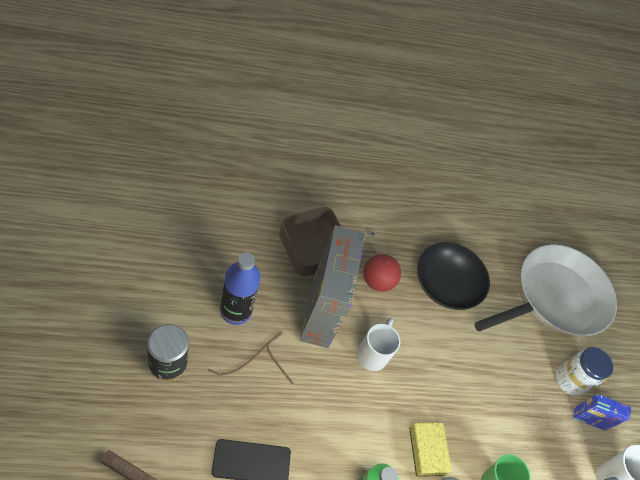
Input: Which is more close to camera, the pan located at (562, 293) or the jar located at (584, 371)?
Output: the jar
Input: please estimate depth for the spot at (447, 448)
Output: approximately 1.24 m
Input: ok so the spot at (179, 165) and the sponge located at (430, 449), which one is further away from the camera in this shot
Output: the spot at (179, 165)
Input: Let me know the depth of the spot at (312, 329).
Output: approximately 1.27 m
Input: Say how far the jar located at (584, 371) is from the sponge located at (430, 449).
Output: approximately 0.37 m
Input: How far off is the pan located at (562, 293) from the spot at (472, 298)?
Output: approximately 0.25 m
